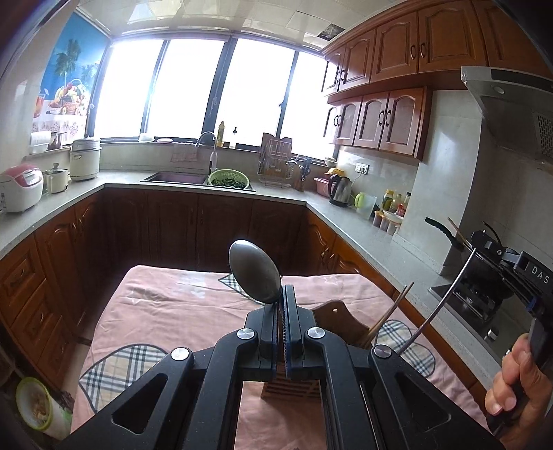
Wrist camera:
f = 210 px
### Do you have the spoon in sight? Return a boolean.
True

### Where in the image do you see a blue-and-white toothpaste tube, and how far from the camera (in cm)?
This photo doesn't show any blue-and-white toothpaste tube.

